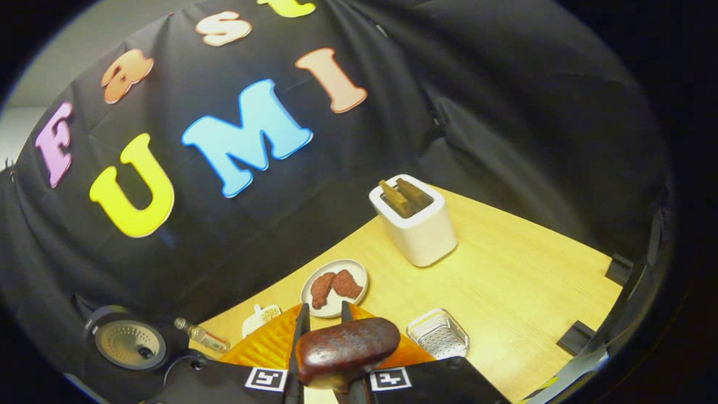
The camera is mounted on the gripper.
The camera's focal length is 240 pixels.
Query: How far is the spot at pixel x=395, y=274 from where the picture was taken? Roughly is fine.
Result: approx. 55 cm
Query: Let me know how far beyond the spot at pixel x=369, y=347 the spot at pixel x=183, y=243 sits along the viewing direction. Roughly is fine.
Result: approx. 54 cm
Query: what is the distance from camera to the spot at pixel x=295, y=119 minus the distance to the spot at pixel x=369, y=280
Roughly is fine.
Result: approx. 14 cm
Query: Tell me the distance from the camera to the spot at pixel x=266, y=115. Roughly is fine.
Result: approx. 67 cm
Query: What's the z-distance of the spot at pixel x=132, y=179 from the camera? Roughly is fine.
Result: approx. 47 cm
Query: Kindly provide the distance between the spot at pixel x=132, y=179 and the spot at pixel x=369, y=280. Roughly is fine.
Result: approx. 82 cm
